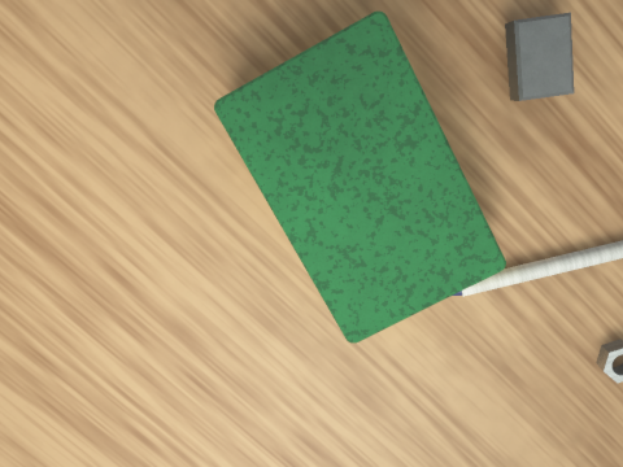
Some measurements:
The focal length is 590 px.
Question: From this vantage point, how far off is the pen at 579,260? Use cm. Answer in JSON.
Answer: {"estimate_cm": 24.7}

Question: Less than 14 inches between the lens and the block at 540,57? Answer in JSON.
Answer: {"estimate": true}

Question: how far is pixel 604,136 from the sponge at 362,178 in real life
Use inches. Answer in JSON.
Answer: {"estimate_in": 4.3}

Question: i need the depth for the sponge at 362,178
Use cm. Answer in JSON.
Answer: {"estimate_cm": 21.8}

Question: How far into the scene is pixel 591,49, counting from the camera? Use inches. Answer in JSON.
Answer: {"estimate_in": 9.2}

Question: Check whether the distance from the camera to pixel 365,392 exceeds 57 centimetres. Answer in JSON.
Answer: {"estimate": false}

